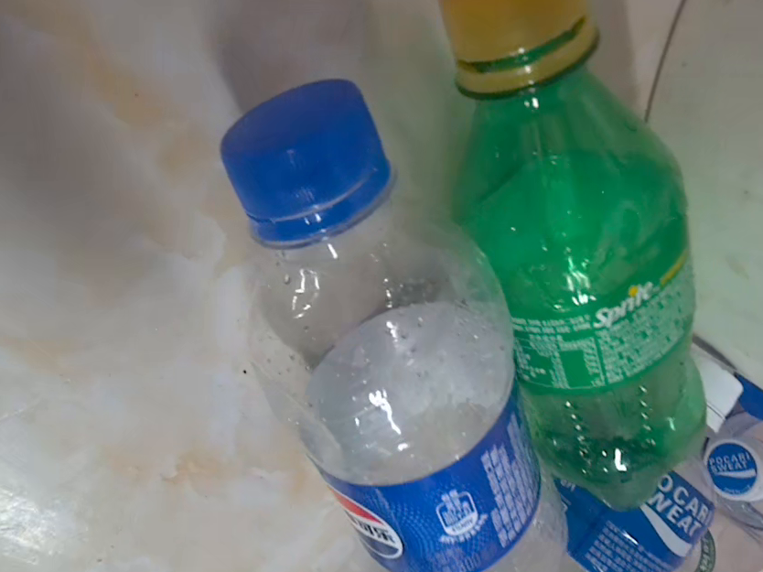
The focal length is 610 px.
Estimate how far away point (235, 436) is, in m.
0.173
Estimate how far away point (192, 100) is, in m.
0.130
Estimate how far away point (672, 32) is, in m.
0.202
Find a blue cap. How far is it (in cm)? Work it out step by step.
Position in the image: (307, 167)
Edges: (236, 193), (377, 133)
Span in pixels = sqrt((377 - 236)^2 + (193 - 133)^2) = 153 px
Actual span ≈ 2.8 cm
Depth = focal length * actual span / span in pixels = 610 * 2.8 / 153 = 11.2 cm
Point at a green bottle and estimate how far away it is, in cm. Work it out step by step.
Position in the image: (570, 201)
Edges: (486, 255), (681, 186)
Span in pixels = sqrt((681 - 486)^2 + (255 - 186)^2) = 207 px
Actual span ≈ 4.9 cm
Depth = focal length * actual span / span in pixels = 610 * 4.9 / 207 = 14.4 cm
